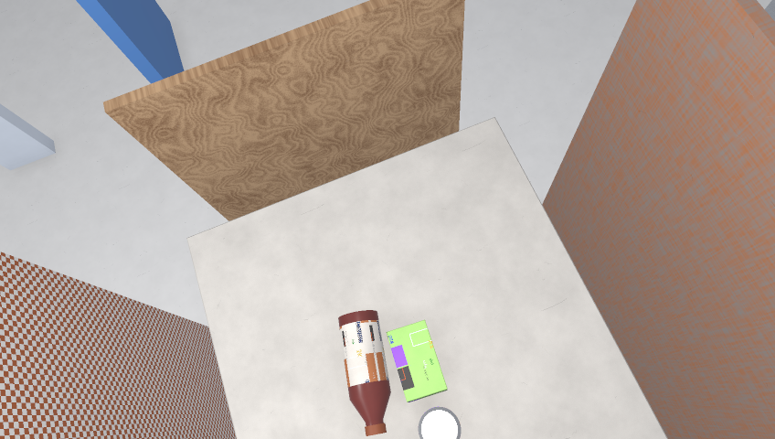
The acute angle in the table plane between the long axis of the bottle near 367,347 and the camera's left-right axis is 80 degrees.
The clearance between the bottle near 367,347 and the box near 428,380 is 0.9cm.
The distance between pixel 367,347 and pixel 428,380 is 9.8cm.
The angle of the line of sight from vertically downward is 21 degrees.
